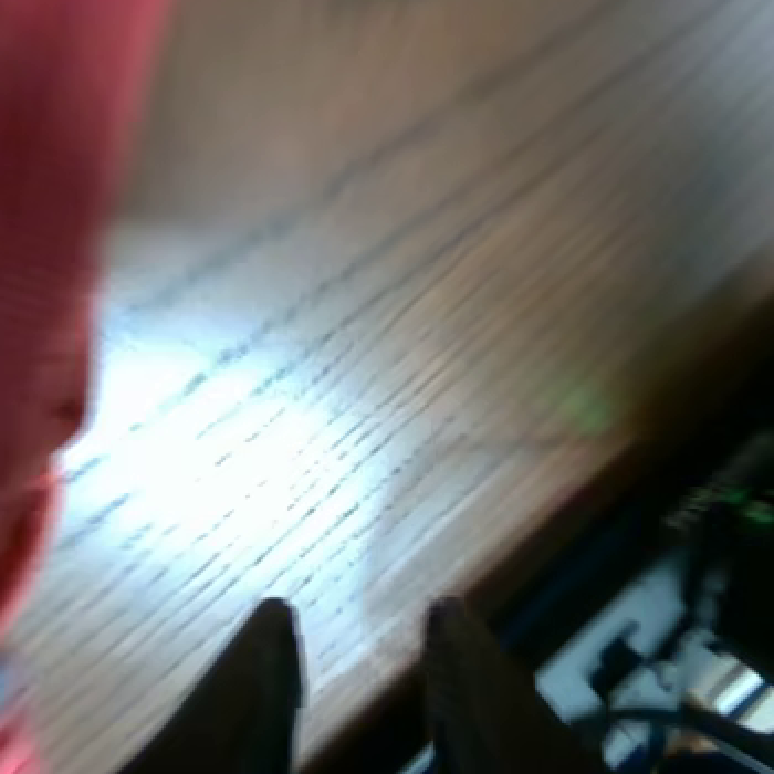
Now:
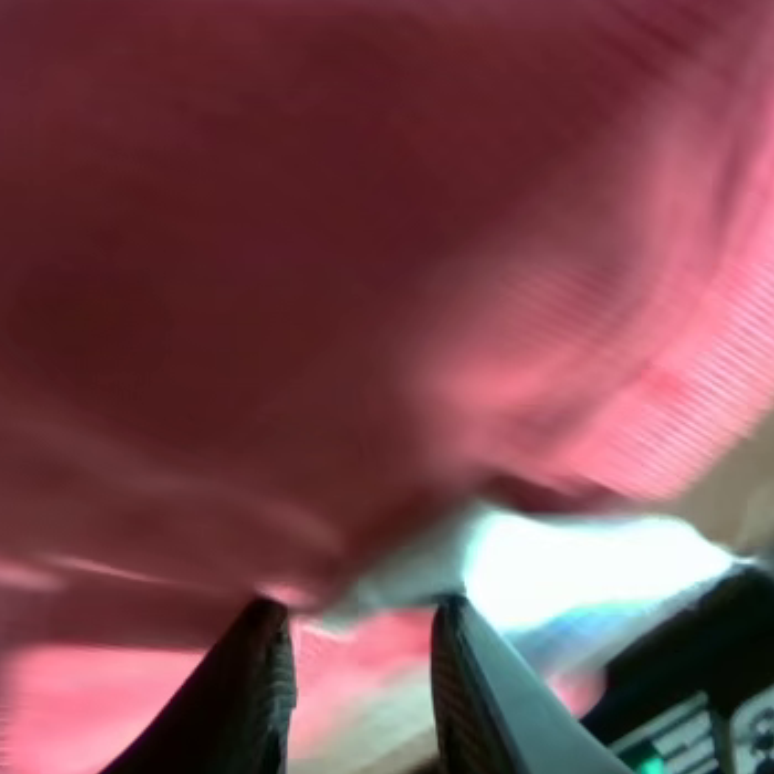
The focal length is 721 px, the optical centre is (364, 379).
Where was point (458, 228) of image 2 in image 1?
[15, 323]
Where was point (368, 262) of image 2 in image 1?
out of view
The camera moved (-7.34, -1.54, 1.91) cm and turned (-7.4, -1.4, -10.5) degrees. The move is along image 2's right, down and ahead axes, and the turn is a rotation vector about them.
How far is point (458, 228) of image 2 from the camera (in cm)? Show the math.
Match in image 1: (15, 323)
Lens distortion: small
With the camera's turn undone = (15, 323) rotated by (7.4, 1.4, 10.5) degrees = (53, 167)
Parallax in x = 53 - 458 = -405 px
Pixels from centre = 53 - 364 = -311 px
Depth = (focal length * move right - pixels from centre * move ahead) / parallax = (721 * (-7.34) - (-311) * 1.91) / (-405) = (-5292.14 - (-594.01)) / (-405) = -4698.13 / (-405) = 11.6 cm
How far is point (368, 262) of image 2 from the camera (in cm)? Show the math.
Match in image 1: out of view, so can't triangulate
Depth by eye ≈ 11.3 cm
